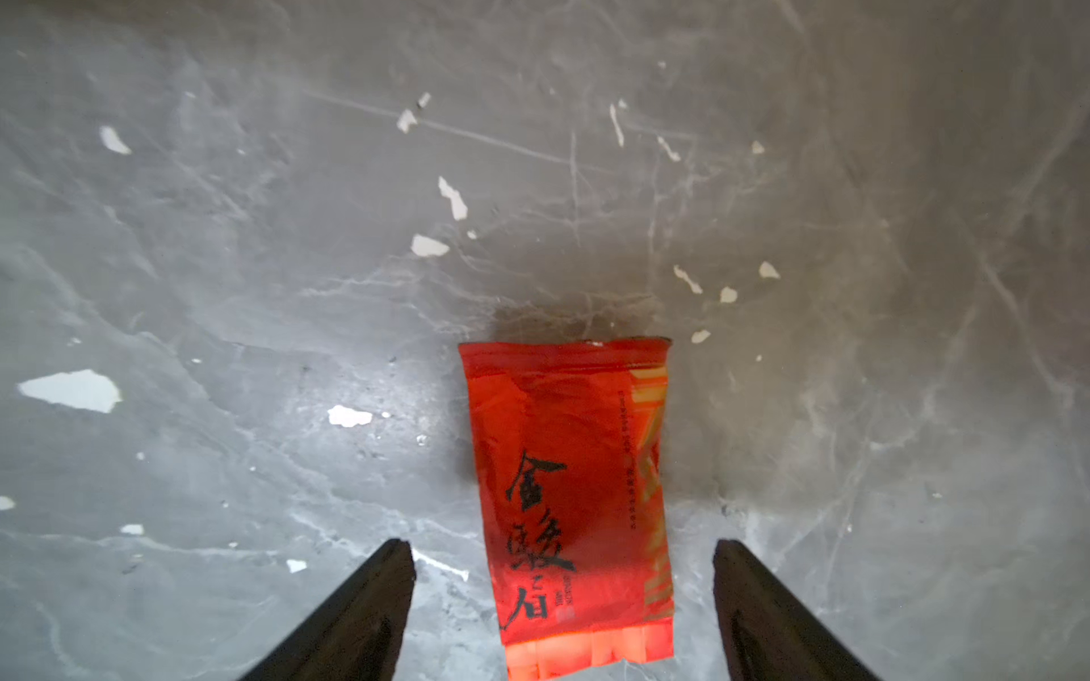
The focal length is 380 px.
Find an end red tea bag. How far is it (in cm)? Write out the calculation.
Location: (565, 405)
Opposite edges: (482, 513), (663, 507)
Size in pixels = √((663 − 482)² + (513 − 507)²) = 181 px
Real size ≈ 5.1 cm
Distance = focal length × real size ÷ size in pixels = 380 × 5.1 ÷ 181 = 10.7 cm
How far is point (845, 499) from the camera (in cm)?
13.0
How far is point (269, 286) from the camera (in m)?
0.107
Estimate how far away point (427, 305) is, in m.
0.110
